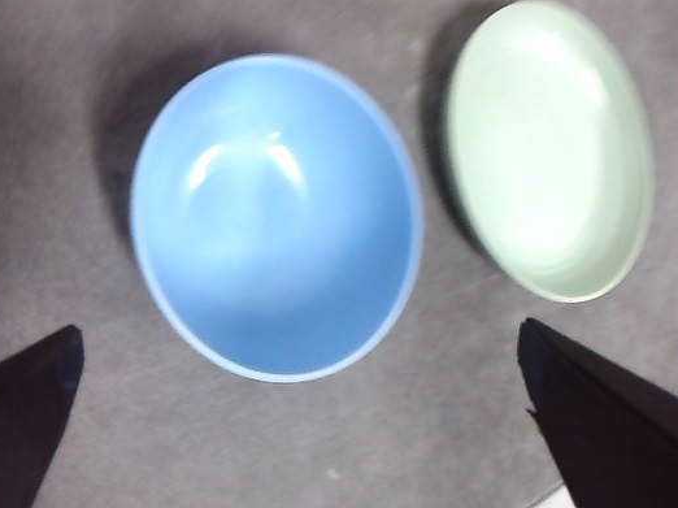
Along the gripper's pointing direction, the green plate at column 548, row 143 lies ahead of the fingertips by 0.294 meters.
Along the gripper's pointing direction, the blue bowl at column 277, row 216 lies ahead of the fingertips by 0.174 meters.
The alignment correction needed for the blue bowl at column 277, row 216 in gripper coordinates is 0.014 meters left and 0.044 meters down.
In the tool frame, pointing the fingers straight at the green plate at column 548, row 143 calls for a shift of 0.170 meters right and 0.038 meters down.
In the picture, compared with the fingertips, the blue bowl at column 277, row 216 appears higher.
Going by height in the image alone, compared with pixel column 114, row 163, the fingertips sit lower.
